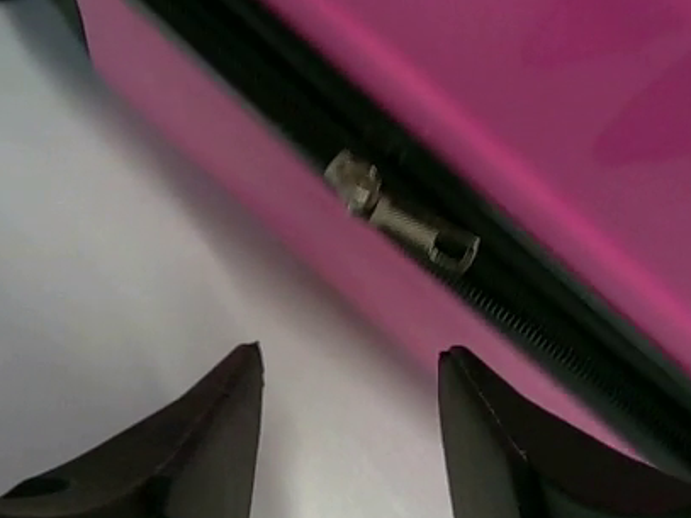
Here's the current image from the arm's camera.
(1) For this image, is the surface at (264, 180) less than 10 centimeters away from the camera?
a: Yes b: No
Solution: b
(2) What's the spatial distance between the surface at (547, 291) and the surface at (287, 111)?
a: 16 centimeters b: 33 centimeters c: 4 centimeters d: 8 centimeters
Solution: d
(3) how much further back is the black zipper near (214, 72) compared to the surface at (454, 352)
A rough figure will do.
Solution: 5 centimeters
(4) The surface at (287, 111) is further than the surface at (418, 7) by how much?
a: 4 centimeters b: 2 centimeters c: 6 centimeters
Solution: a
(5) Estimate depth: the surface at (214, 65).
a: 191 centimeters b: 40 centimeters c: 88 centimeters d: 19 centimeters
Solution: d
(6) Please tell me the depth of the surface at (547, 291) as seen from the camera.
a: 9 centimeters b: 31 centimeters c: 17 centimeters
Solution: c
(7) What is the direct line distance between the surface at (620, 418) and the black zipper near (214, 72)?
a: 8 centimeters b: 15 centimeters
Solution: b
(8) What distance separates the surface at (620, 418) from the camera?
a: 11 centimeters b: 18 centimeters
Solution: b
